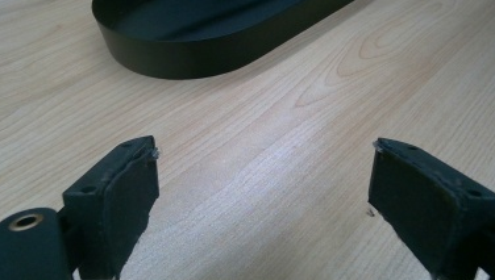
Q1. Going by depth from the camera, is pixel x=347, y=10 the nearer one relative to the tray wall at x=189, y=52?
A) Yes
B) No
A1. B

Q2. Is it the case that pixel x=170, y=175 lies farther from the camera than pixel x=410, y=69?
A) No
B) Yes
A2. A

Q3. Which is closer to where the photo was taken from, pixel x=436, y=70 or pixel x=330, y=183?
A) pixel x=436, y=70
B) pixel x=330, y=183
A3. B

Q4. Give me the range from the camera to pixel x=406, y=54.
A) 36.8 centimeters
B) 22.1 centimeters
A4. B

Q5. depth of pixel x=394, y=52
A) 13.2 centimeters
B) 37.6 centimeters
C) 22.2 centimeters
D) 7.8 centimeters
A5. C

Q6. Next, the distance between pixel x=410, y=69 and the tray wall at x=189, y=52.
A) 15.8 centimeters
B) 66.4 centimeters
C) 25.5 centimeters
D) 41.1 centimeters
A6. A

